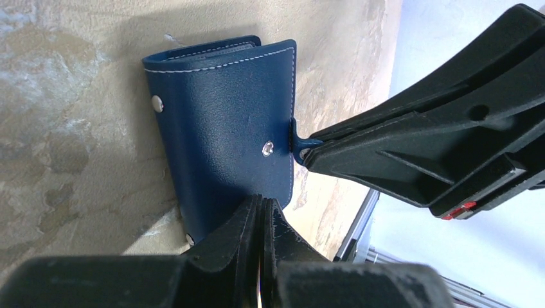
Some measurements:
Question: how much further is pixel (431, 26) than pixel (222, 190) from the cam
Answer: 13.3 inches

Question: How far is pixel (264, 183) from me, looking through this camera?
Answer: 6.1 inches

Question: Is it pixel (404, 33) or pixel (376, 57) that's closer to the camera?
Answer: pixel (376, 57)

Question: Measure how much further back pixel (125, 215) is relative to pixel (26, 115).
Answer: 1.5 inches

